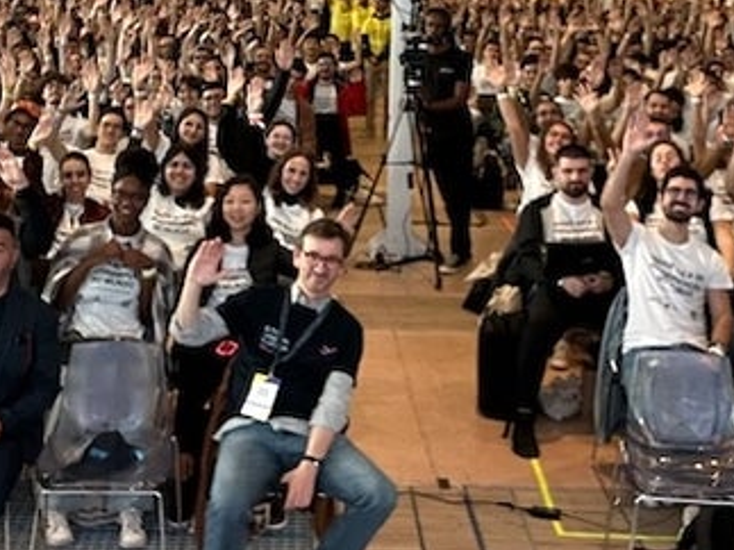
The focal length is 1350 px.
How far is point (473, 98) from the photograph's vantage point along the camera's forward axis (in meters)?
12.1

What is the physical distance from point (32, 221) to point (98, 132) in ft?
4.51

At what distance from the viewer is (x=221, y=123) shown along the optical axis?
8.22 meters

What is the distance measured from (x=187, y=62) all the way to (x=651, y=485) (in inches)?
247

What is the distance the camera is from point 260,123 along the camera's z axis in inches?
341

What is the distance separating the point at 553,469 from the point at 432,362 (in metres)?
1.49

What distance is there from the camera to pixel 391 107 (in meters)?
9.02

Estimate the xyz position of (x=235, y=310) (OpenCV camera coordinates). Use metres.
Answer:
(-0.45, 0.12, 4.57)

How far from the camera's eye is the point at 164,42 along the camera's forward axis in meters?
11.6

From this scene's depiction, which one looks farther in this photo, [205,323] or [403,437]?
[403,437]

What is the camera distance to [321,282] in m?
4.49

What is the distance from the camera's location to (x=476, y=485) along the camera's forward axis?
18.7ft

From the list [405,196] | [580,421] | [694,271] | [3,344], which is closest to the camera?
[3,344]

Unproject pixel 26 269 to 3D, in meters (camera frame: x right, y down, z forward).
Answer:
(-1.49, -0.03, 5.83)

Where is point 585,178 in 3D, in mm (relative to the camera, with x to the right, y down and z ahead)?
(1026, -461, 6478)

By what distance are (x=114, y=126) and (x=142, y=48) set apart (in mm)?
4662

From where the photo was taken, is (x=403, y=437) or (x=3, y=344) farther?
(x=403, y=437)

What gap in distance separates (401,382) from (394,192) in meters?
2.42

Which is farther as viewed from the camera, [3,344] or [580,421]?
[580,421]

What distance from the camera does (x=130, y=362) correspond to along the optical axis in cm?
492

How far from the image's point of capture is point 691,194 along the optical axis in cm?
542

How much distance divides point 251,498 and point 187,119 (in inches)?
137

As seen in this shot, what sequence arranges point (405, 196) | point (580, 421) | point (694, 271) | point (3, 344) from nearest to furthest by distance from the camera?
point (3, 344), point (694, 271), point (580, 421), point (405, 196)
